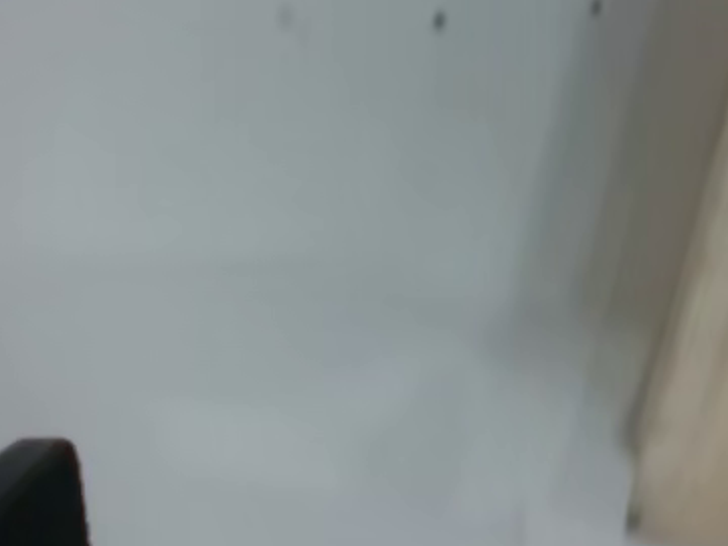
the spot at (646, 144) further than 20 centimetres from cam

Yes.

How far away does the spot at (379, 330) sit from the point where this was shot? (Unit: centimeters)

I'd say 33.7 centimetres.

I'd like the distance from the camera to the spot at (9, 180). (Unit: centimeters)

Around 33.1 centimetres.

